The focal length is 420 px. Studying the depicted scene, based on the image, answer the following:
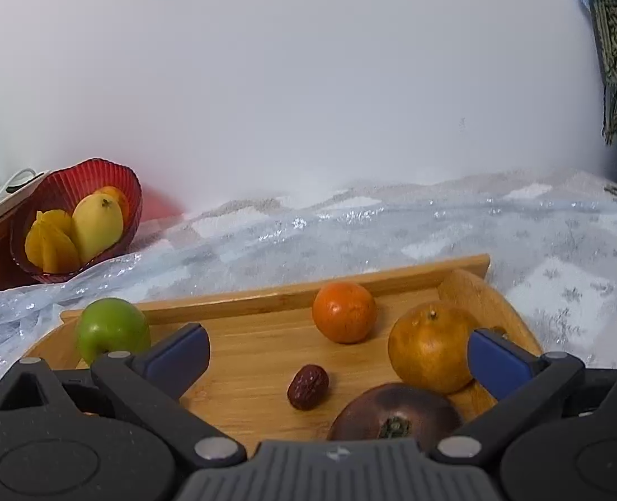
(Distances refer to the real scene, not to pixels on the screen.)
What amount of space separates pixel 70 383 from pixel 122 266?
0.40 metres

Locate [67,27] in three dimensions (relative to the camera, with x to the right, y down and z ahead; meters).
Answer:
(-0.405, -0.357, 0.529)

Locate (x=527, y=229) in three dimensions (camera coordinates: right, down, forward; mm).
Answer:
(212, -19, 365)

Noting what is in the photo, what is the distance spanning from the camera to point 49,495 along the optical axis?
0.04 m

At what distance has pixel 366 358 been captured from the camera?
0.26 metres

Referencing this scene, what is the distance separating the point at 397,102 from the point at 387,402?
0.48 meters

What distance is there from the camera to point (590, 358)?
0.690ft

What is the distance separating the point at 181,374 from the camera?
0.360 ft

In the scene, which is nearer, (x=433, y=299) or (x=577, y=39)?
(x=433, y=299)

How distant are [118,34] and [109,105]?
0.380ft

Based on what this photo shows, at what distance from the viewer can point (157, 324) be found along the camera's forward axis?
1.096ft

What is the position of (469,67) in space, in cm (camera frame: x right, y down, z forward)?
(22.1, -25.4, 51.0)

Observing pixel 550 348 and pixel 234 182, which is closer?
pixel 550 348

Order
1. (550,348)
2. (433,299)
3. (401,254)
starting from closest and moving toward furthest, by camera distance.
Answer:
(550,348) < (433,299) < (401,254)

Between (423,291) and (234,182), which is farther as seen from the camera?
(234,182)

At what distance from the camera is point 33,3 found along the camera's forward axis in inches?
19.95

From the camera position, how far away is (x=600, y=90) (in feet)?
1.60

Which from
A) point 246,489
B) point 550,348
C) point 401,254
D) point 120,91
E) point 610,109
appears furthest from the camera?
point 120,91

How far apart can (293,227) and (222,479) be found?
0.42m

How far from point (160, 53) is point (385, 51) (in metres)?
0.33

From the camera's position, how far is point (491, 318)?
0.744ft

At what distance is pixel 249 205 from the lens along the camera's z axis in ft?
1.99

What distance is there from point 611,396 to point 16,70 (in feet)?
2.82
